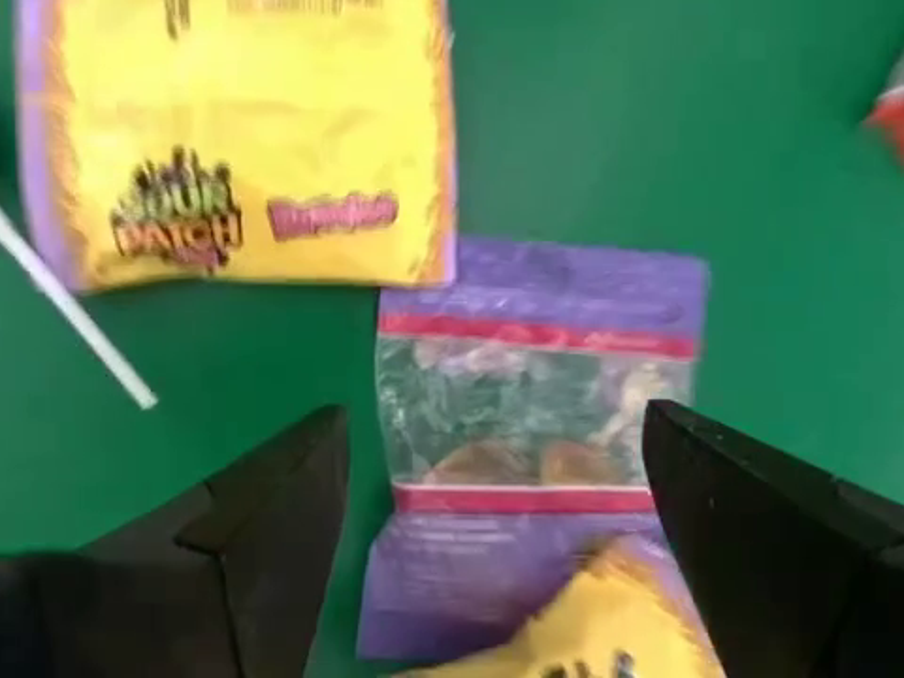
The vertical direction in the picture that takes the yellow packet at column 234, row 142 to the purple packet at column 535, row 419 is down.
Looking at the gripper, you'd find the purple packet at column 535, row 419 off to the right in this shot.
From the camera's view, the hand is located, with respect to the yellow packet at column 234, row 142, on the right.
